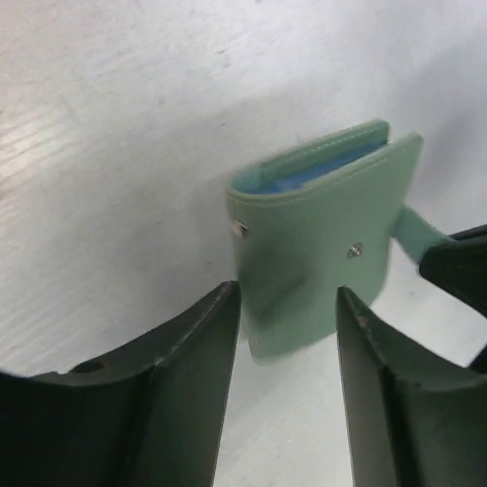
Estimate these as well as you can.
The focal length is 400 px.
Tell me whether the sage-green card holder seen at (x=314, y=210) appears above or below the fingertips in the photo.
above
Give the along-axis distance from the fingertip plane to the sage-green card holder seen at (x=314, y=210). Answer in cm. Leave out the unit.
1.7
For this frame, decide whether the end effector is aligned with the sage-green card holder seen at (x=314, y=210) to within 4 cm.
yep
